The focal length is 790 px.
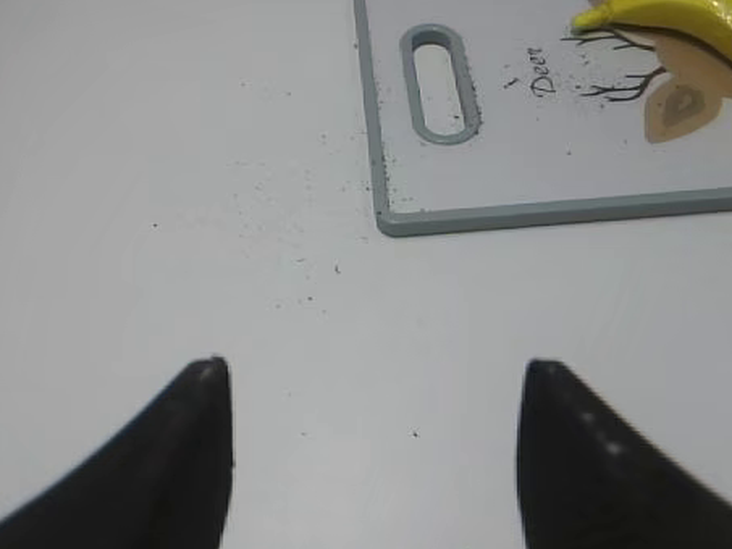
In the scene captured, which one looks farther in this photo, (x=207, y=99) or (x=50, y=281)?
(x=207, y=99)

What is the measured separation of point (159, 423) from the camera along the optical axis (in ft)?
0.318

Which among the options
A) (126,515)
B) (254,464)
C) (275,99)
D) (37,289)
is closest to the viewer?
(126,515)

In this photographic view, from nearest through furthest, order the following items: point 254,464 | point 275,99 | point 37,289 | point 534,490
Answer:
point 534,490
point 254,464
point 37,289
point 275,99

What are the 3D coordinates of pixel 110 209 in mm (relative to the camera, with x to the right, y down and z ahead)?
(-144, -37, 446)

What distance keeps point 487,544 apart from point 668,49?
330mm

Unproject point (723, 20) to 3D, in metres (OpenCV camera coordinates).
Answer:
(0.213, -0.152, 0.468)

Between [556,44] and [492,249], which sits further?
[556,44]

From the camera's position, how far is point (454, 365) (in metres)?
0.381

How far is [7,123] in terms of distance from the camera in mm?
489

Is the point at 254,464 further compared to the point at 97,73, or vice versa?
the point at 97,73

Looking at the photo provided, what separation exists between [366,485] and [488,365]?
0.264ft

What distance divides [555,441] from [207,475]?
1.77 inches

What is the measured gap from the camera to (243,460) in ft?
1.179

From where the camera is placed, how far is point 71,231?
0.438 metres

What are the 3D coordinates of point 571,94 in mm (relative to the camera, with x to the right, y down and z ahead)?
(125, -109, 475)

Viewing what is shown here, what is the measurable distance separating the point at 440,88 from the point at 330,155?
0.086 metres

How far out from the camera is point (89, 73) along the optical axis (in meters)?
0.513

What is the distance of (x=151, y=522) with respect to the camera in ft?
0.274

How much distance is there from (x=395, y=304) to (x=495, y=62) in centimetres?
19.0

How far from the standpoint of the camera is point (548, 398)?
105 millimetres

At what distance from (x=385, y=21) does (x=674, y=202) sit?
226 mm

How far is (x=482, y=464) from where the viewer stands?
1.160ft
